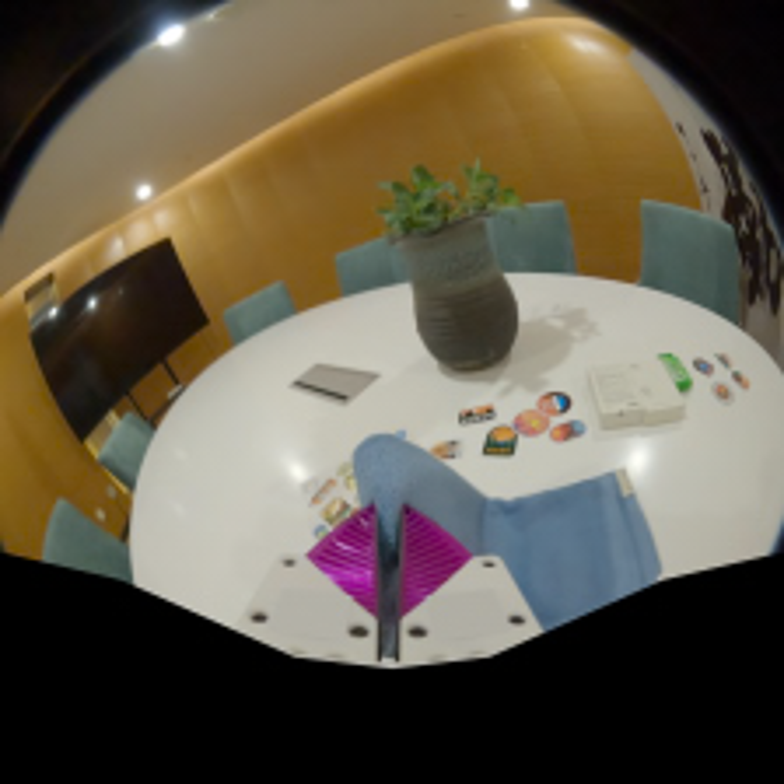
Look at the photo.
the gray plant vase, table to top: 0.267 m
